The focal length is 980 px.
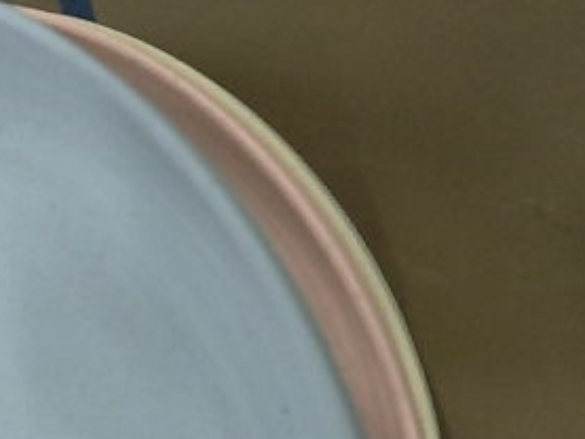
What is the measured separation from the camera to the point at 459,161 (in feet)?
0.718

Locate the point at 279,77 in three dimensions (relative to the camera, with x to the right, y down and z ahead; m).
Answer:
(-0.003, -0.034, 0.233)

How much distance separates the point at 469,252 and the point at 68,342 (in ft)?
0.294

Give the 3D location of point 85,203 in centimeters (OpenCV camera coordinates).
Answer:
(-4.5, -0.4, 21.6)

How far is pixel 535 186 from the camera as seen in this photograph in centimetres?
21.3

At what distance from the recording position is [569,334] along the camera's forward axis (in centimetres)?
21.5

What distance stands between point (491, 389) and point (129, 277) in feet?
0.278

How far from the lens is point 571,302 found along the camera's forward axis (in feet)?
0.701

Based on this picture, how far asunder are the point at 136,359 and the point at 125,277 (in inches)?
0.69

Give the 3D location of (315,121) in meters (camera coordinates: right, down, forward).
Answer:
(0.006, -0.023, 0.231)

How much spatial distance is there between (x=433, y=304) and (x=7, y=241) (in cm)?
9.6

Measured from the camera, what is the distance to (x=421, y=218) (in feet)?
0.735

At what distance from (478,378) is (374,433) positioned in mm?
27

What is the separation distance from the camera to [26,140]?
0.724ft

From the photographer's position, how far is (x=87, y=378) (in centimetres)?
20.7

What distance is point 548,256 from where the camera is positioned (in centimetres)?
21.4

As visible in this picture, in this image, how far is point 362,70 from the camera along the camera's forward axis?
0.738 ft
